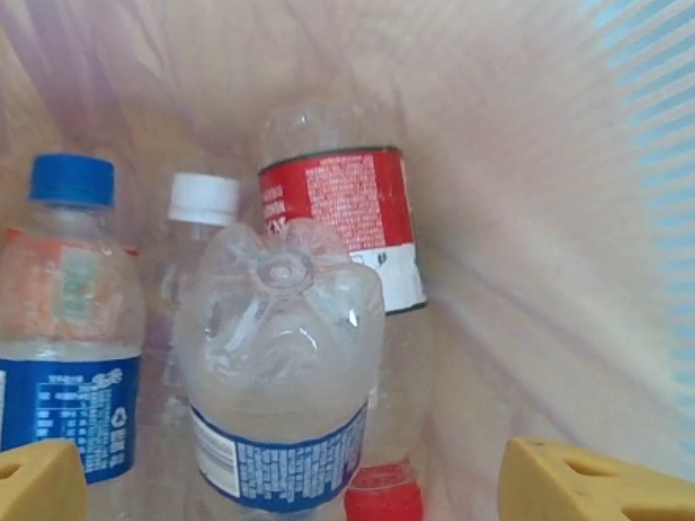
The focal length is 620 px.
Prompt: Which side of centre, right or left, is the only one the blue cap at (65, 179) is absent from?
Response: right

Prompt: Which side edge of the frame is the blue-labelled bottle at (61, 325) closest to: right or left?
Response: left

